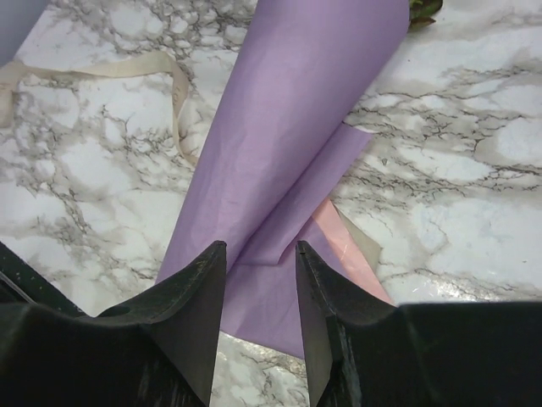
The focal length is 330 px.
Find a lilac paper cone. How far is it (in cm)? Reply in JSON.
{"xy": [279, 147], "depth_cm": 26.2}
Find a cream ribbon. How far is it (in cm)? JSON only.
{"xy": [157, 61], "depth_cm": 43.3}
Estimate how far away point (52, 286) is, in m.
0.38
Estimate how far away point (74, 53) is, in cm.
49.2
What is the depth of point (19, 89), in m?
0.51
